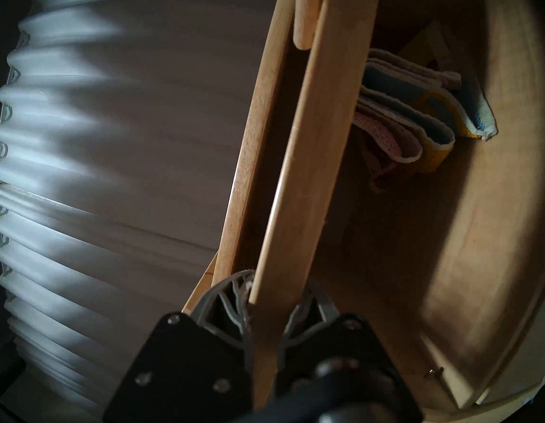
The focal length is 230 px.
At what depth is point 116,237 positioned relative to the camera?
109.8 centimetres

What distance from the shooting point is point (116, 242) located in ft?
3.615

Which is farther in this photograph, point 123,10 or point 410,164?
point 123,10

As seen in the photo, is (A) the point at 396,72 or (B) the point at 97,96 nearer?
(A) the point at 396,72

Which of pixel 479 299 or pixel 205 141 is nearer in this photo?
pixel 479 299

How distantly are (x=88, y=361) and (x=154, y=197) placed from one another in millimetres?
1338

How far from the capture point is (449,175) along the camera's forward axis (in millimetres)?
226

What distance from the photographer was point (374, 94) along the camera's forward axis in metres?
0.222

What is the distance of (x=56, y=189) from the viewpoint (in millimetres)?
1085

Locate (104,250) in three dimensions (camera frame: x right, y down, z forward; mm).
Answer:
(-873, 204, 1115)

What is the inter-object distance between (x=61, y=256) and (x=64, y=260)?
0.100 ft

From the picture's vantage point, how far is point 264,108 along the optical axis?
16.9 centimetres

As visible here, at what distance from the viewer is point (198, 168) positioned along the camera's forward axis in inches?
40.25

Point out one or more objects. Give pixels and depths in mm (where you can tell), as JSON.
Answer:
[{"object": "folded towel", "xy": [407, 129], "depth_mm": 217}, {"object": "door", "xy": [298, 172]}]

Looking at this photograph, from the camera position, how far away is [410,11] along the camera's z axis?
226mm

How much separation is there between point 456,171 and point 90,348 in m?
1.973

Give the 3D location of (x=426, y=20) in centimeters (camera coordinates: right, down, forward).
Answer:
(19.0, -23.4, 22.7)

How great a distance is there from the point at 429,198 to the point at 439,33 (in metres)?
0.197
